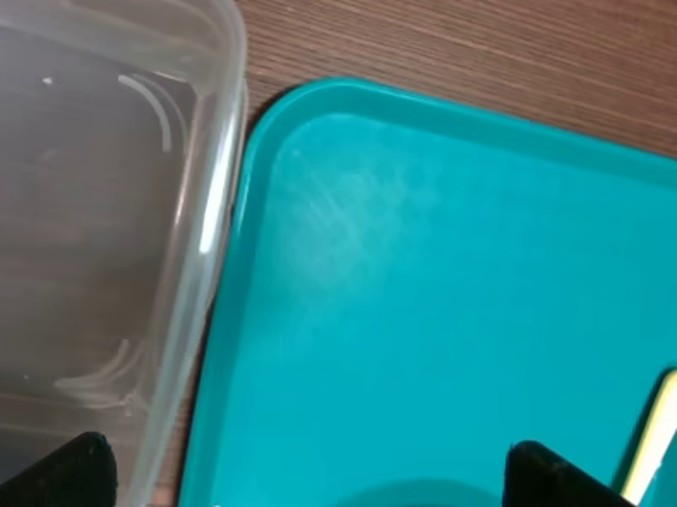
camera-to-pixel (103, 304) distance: 26 cm
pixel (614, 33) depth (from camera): 31 cm
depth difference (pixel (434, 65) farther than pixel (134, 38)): 4 cm
